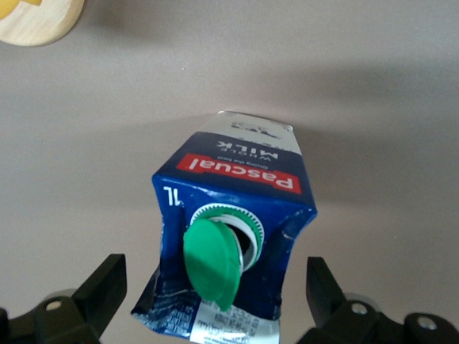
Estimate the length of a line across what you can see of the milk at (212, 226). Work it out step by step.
Physical span ≈ 5.8 cm
Edges: (162, 219), (295, 240)
Apparent span = √((295 - 162)² + (240 - 219)²) = 135 px
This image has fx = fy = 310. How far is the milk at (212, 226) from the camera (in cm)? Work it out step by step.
Distance from the camera = focal length × physical span / apparent span = 310 × 5.8 / 135 = 13.3 cm
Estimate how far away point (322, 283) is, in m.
0.123
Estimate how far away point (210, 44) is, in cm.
29.0
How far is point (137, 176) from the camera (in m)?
0.337
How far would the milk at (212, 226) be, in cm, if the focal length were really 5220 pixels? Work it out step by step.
Distance from the camera = focal length × physical span / apparent span = 5220 × 5.8 / 135 = 224.3 cm
